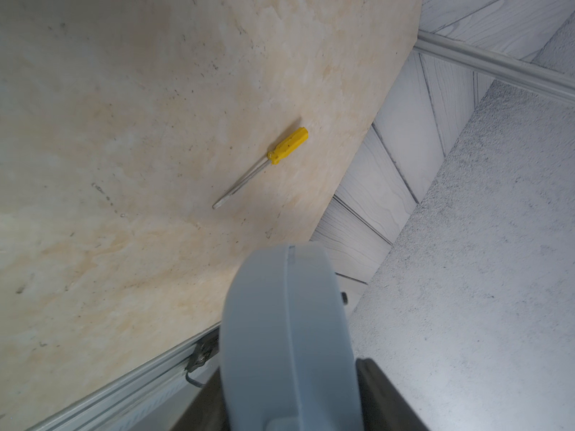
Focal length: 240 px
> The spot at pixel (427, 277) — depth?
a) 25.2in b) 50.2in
a) 25.2in
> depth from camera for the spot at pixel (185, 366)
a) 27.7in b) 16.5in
b) 16.5in
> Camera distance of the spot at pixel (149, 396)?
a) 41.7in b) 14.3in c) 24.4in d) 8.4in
b) 14.3in
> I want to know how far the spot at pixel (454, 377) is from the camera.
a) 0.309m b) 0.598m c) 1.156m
b) 0.598m
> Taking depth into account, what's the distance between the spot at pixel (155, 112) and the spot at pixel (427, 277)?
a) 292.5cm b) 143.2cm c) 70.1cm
c) 70.1cm
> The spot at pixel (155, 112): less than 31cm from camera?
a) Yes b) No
a) Yes
